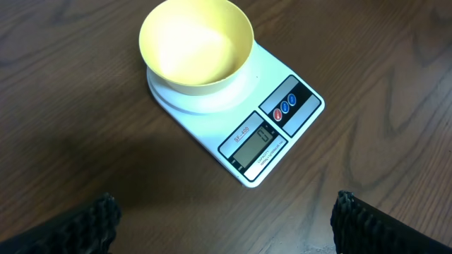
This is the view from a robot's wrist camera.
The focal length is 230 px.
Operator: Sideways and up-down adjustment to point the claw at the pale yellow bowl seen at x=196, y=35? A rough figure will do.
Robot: 2 inches to the left, then 2 inches up
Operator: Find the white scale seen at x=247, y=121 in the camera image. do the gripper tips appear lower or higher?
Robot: lower
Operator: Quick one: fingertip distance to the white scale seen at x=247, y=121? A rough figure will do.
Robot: approximately 7 inches
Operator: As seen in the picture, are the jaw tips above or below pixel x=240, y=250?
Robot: above
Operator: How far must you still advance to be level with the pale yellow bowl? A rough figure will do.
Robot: approximately 9 inches
